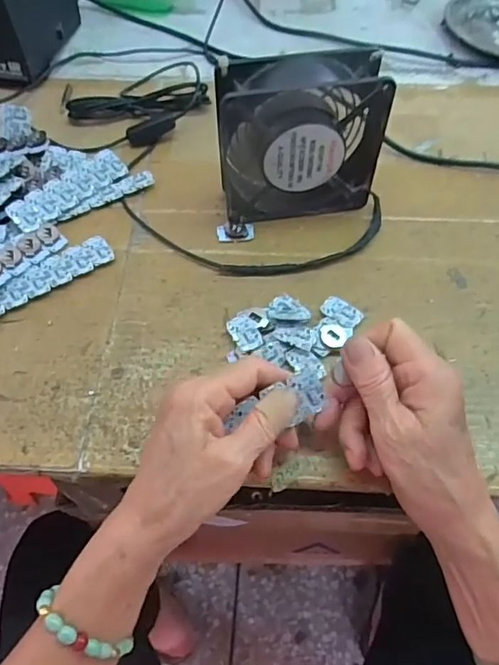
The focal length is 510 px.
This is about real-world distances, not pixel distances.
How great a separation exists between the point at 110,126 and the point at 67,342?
24.5cm

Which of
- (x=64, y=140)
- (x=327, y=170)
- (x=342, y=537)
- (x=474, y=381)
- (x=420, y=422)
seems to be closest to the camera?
(x=420, y=422)

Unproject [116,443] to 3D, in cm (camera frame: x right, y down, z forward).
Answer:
(-8.7, 7.3, 33.5)

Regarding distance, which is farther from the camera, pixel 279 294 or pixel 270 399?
pixel 279 294

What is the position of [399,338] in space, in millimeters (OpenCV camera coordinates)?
(85, 3, 292)

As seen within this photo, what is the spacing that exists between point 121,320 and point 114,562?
176mm

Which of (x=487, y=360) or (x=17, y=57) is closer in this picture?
(x=487, y=360)

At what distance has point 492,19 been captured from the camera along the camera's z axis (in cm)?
59.0

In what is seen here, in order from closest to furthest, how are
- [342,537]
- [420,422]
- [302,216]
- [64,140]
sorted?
[420,422], [302,216], [64,140], [342,537]

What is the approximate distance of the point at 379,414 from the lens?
11.02 inches

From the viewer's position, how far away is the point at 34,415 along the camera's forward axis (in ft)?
1.132

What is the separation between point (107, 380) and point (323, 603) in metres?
0.810

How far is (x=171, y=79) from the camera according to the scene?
0.537 m

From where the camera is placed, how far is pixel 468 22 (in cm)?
58.4

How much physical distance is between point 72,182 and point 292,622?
2.870 feet

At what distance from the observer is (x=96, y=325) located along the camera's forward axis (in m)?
0.379

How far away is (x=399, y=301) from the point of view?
0.386 m

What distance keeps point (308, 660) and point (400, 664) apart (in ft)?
1.835

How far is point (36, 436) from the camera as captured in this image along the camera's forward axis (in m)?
0.338

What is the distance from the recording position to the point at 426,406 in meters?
0.274

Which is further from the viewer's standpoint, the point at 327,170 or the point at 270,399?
the point at 327,170

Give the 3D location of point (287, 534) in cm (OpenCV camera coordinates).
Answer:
(7.5, 40.1, 101.7)

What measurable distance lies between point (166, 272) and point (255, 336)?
9.4 centimetres
